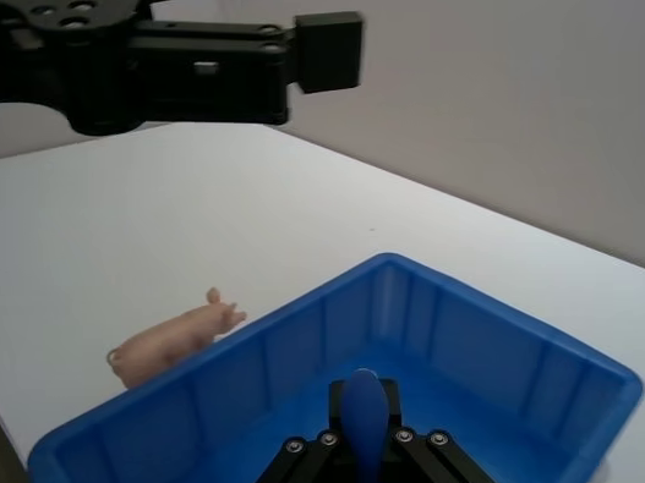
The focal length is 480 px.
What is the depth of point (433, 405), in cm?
31.7
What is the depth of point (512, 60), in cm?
48.6
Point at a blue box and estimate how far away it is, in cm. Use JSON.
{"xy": [514, 330], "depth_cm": 28.3}
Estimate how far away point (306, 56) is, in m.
0.126
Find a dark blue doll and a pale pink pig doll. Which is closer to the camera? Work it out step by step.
Dark blue doll: at (365, 416), depth ≈ 14.8 cm
Pale pink pig doll: at (173, 338), depth ≈ 30.3 cm
Compare the depths: 14.8 < 30.3
Closer to the camera: dark blue doll
